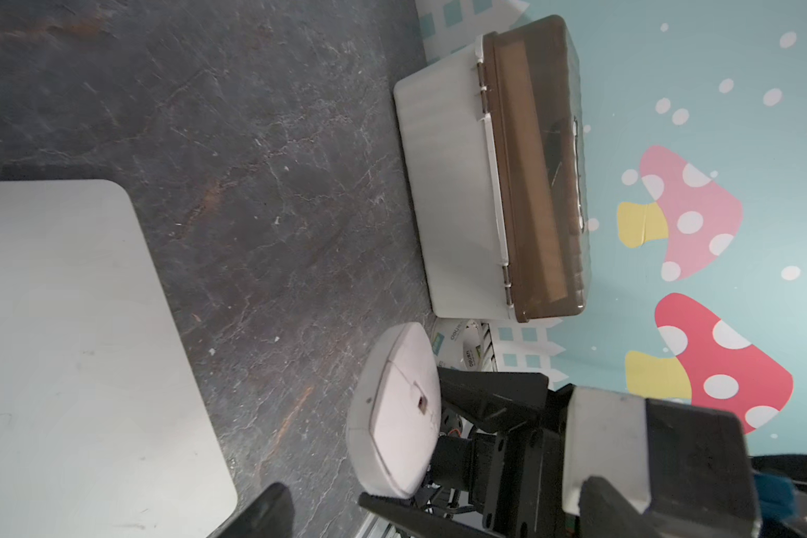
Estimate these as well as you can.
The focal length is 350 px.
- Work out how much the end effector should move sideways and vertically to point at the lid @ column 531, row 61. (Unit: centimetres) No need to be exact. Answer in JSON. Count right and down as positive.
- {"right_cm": 11, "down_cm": -14}
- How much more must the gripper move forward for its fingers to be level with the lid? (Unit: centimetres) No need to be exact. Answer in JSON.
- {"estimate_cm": 40}
